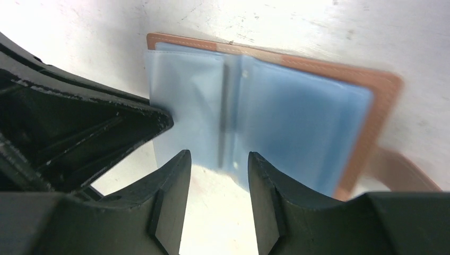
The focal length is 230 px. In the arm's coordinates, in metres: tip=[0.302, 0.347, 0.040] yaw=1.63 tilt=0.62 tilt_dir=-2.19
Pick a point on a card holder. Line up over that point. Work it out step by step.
Card holder: pixel (286, 113)
Going straight down, the gripper lands at: (237, 135)
Error right in the picture ≈ 0.034 m
Error up in the picture ≈ 0.026 m
Picture right, in the arm's axes = (cos(yaw), sin(yaw)) = (cos(1.63), sin(1.63)) = (-0.059, 0.998)
Picture up, in the arm's axes = (-sin(yaw), cos(yaw)) = (-0.998, -0.059)
Move = error right × picture right + error up × picture up = 0.034 × (-0.059, 0.998) + 0.026 × (-0.998, -0.059) = (-0.028, 0.032) m
Goal = tip + move = (0.302, 0.347) + (-0.028, 0.032) = (0.274, 0.379) m
Length of the move = √((-0.028)² + 0.032²) = 0.043 m
Lined up to begin with (within 0.02 m)? 0.043 ≥ 0.02, so no
